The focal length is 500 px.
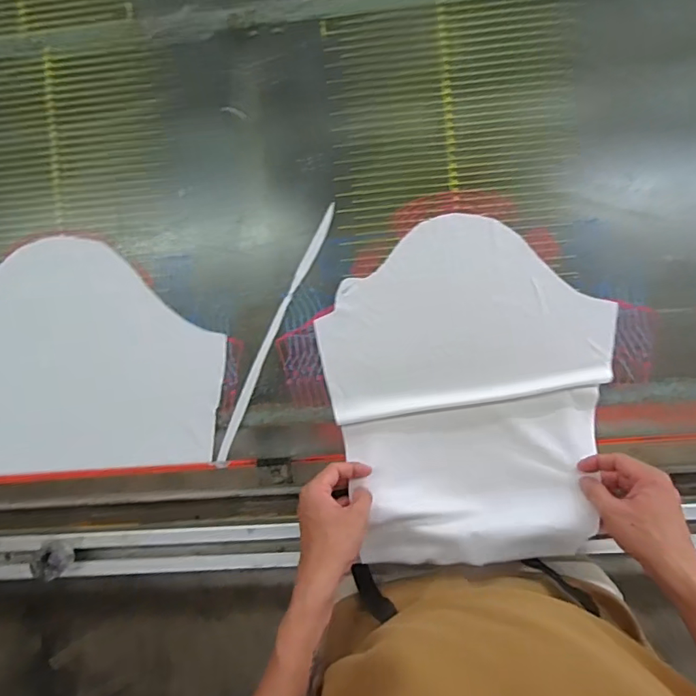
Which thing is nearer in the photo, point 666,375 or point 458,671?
point 458,671

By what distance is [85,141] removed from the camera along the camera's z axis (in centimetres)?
64.0

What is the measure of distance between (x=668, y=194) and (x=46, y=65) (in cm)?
78.8

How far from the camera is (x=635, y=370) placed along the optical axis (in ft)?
1.98

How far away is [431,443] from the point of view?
23.77 inches

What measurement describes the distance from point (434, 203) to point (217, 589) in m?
1.30

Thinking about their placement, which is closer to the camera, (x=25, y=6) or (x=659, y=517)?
(x=659, y=517)

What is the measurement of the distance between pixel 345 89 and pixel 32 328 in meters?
0.57

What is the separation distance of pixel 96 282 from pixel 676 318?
852 millimetres

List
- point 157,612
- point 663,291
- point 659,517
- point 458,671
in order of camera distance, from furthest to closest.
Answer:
1. point 157,612
2. point 663,291
3. point 659,517
4. point 458,671

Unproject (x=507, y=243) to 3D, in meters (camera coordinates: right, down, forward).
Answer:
(0.191, -0.126, 0.605)

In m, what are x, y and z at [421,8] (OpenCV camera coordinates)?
(0.089, -0.412, 0.612)

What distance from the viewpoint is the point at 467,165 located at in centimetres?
61.1

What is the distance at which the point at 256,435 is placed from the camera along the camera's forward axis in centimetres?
63.0

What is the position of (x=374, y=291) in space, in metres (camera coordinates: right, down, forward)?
(0.032, -0.069, 0.620)

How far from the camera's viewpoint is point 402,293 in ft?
2.03

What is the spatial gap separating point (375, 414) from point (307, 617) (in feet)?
0.77

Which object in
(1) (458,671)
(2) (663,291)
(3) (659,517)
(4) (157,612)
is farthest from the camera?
(4) (157,612)

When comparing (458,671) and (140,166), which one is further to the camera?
(140,166)

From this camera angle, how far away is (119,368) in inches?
36.21

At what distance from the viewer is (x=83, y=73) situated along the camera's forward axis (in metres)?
0.65

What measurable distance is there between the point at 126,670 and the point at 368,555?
4.633ft

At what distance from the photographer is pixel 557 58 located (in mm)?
593
